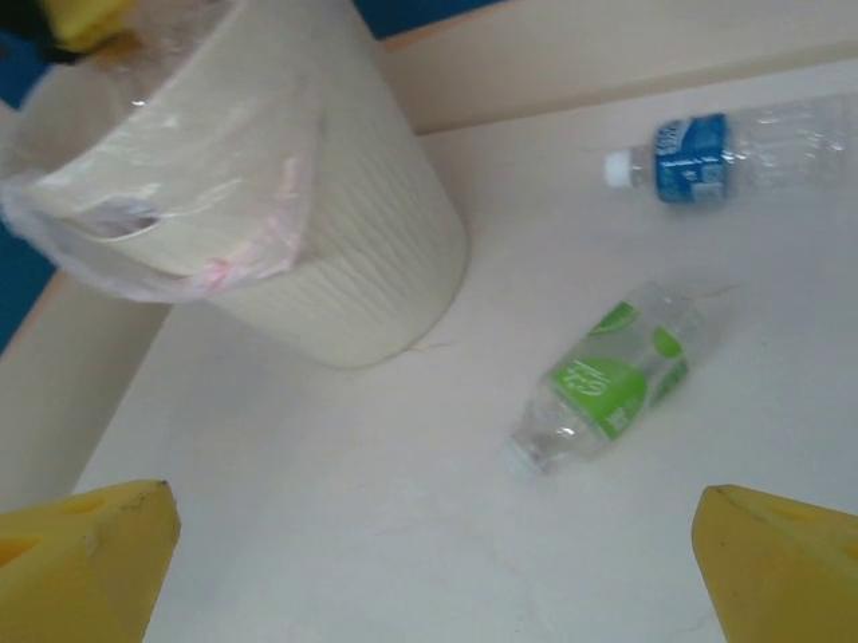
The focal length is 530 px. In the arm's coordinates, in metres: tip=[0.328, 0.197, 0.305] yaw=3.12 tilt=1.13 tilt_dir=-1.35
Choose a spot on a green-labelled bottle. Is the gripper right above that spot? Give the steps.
Green-labelled bottle: at (610, 377)
Spot straight below the gripper: (658, 631)
Gap right in the image ≈ 0.010 m, ignoring height (the point only appears left of the landing spot because of the viewpoint)
Gap up in the image ≈ 0.135 m
Image right, in the arm's axes = (cos(yaw), sin(yaw)) = (cos(3.12), sin(3.12)) = (-1.000, 0.022)
Image up, in the arm's axes = (-sin(yaw), cos(yaw)) = (-0.022, -1.000)
Move = gap right × image right + gap up × image up = 0.010 × (-1.000, 0.022) + 0.135 × (-0.022, -1.000) = (-0.013, -0.135) m
New position = tip + move = (0.328, 0.197) + (-0.013, -0.135) = (0.315, 0.062) m
Distance to move = √((-0.013)² + (-0.135)²) = 0.136 m
Lined up (within 0.02 m)? 0.136 ≥ 0.02, so no
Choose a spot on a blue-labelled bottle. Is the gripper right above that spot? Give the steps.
Blue-labelled bottle: at (724, 150)
Spot straight below the gripper: (658, 631)
Gap right in the image ≈ 0.121 m
Gap up in the image ≈ 0.291 m
Image right, in the arm's axes = (cos(yaw), sin(yaw)) = (cos(3.12), sin(3.12)) = (-1.000, 0.022)
Image up, in the arm's axes = (-sin(yaw), cos(yaw)) = (-0.022, -1.000)
Move = gap right × image right + gap up × image up = 0.121 × (-1.000, 0.022) + 0.291 × (-0.022, -1.000) = (-0.127, -0.288) m
New position = tip + move = (0.328, 0.197) + (-0.127, -0.288) = (0.201, -0.091) m
Distance to move = √((-0.127)² + (-0.288)²) = 0.315 m
Lined up (within 0.02 m)? 0.315 ≥ 0.02, so no
